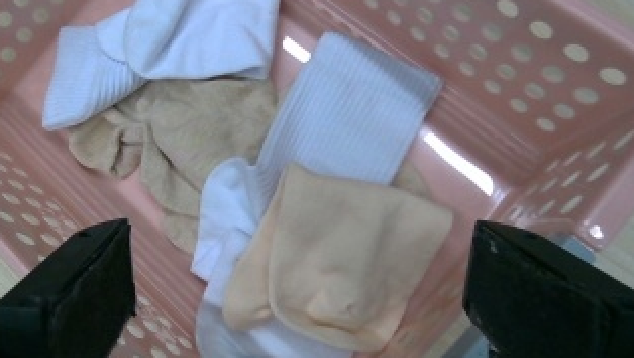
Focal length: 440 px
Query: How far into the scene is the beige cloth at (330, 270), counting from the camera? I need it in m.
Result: 0.197 m
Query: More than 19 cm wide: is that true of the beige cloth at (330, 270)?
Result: nope
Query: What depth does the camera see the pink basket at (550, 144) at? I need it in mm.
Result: 210 mm
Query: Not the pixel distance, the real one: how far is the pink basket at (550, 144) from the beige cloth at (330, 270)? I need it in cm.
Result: 12.4 cm
